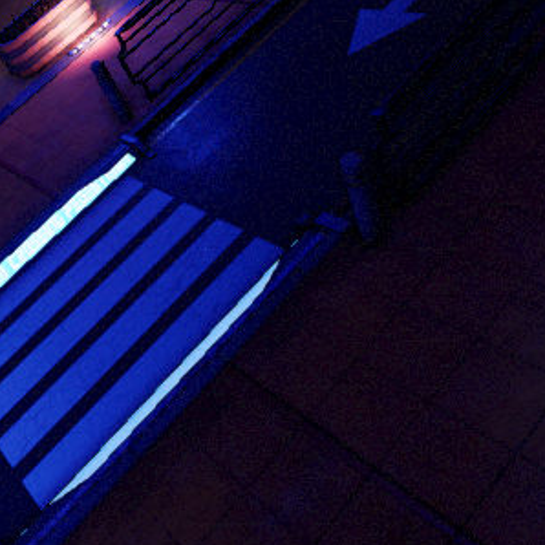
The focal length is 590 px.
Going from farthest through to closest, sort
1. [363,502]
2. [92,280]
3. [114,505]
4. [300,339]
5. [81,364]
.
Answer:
[92,280] → [81,364] → [300,339] → [114,505] → [363,502]

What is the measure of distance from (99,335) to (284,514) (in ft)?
10.5

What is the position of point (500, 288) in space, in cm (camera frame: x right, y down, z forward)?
(191, 14, 551)

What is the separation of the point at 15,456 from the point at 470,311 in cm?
481

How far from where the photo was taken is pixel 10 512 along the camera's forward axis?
5589 millimetres

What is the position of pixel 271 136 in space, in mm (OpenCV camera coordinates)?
(-75, -1876, 8190)

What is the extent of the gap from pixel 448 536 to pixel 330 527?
2.70ft

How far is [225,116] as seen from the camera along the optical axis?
8856mm

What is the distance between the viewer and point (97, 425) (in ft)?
19.6

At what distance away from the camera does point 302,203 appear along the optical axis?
7172 millimetres

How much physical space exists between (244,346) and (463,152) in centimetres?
313

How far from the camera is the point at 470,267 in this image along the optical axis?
5717 millimetres

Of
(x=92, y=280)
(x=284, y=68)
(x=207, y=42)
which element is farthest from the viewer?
(x=207, y=42)

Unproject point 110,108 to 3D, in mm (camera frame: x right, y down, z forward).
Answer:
(-2826, -2823, 9766)

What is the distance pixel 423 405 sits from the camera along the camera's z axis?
501 cm

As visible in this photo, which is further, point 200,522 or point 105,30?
point 105,30

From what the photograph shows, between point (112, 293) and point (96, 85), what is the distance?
17.0 feet

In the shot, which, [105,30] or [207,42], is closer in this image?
[207,42]

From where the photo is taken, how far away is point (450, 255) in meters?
5.87

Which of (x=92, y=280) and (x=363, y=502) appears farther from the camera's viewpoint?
(x=92, y=280)

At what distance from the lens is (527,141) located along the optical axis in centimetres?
649

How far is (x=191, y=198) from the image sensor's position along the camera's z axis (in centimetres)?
788

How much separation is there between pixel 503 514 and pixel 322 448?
52.6 inches
